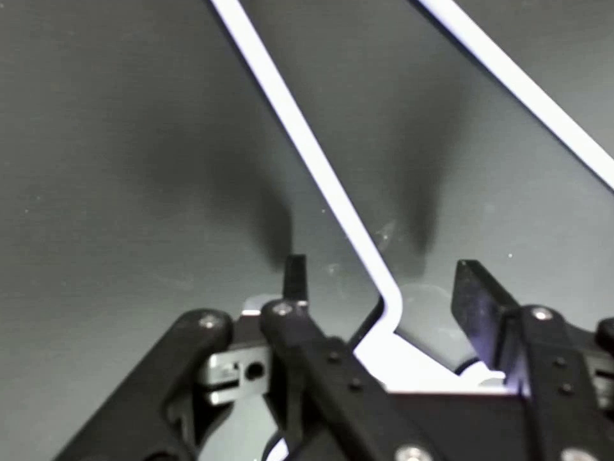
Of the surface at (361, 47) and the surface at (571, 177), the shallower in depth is the surface at (361, 47).
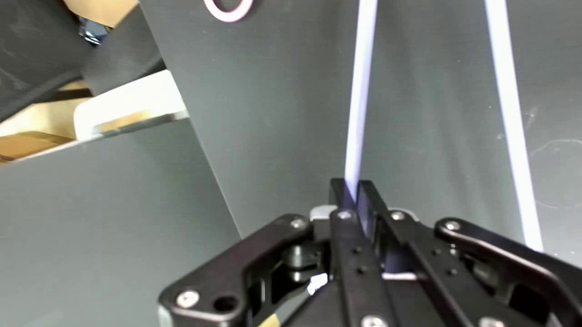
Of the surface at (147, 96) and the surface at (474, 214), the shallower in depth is the surface at (474, 214).
